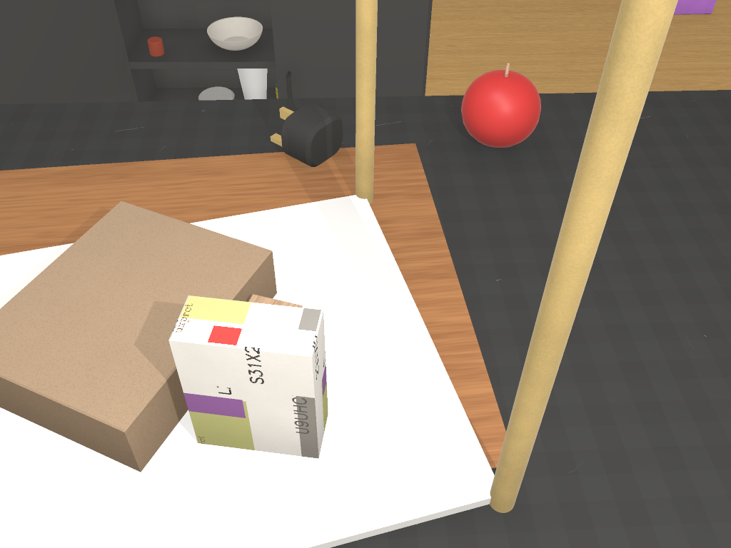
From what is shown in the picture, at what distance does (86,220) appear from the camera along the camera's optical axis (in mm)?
495

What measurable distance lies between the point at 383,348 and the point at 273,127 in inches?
9.93

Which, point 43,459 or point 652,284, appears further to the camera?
point 652,284

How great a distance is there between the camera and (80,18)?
1420 millimetres

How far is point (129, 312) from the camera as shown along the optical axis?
0.376 metres

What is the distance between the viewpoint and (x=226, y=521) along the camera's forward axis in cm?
33.3

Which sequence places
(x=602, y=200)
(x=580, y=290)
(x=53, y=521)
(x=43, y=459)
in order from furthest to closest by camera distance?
(x=43, y=459) → (x=53, y=521) → (x=580, y=290) → (x=602, y=200)

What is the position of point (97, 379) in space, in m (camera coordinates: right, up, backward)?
(-0.130, -0.051, -0.345)

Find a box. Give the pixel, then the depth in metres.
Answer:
(118, 329), 0.368 metres

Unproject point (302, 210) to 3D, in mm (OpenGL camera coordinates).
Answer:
(-44, 44, -496)

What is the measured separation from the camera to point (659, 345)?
1.379 ft

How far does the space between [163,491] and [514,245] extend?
272 millimetres

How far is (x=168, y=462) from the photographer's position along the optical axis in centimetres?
35.5

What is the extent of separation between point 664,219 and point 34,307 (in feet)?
1.346

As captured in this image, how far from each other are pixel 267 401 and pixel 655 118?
0.437 m

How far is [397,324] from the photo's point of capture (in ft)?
1.383

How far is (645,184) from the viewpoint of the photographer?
1.745ft
